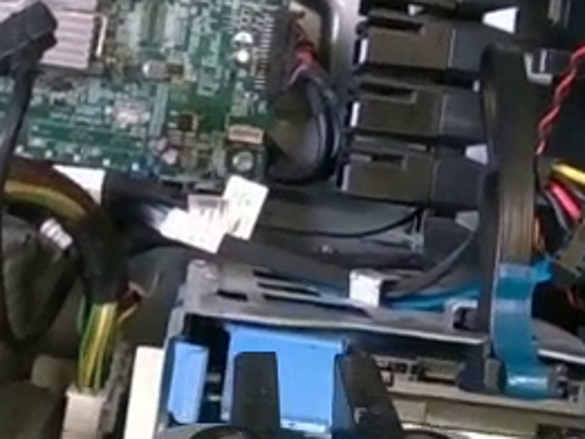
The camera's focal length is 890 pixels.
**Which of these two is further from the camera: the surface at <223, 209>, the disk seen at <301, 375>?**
the surface at <223, 209>

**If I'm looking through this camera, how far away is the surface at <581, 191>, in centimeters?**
approximately 19 cm

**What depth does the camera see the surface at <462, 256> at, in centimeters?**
approximately 26 cm

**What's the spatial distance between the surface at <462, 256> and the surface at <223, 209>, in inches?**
approximately 3 in

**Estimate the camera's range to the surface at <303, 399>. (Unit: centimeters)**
approximately 21 cm

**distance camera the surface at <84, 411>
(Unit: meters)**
approximately 0.26 m

